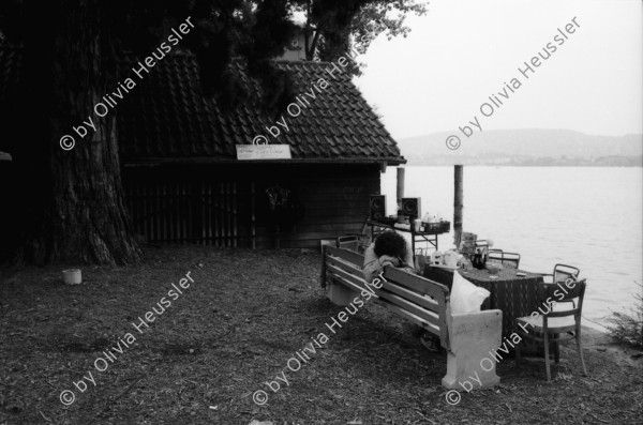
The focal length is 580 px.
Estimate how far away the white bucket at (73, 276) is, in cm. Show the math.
Edge pixels: (62, 277), (82, 277)
Physical span ≈ 28.8 cm
Apparent span = 82 - 62 = 20 px
Depth = focal length × physical span / apparent span = 580 × 28.8 / 20 = 835.2 cm
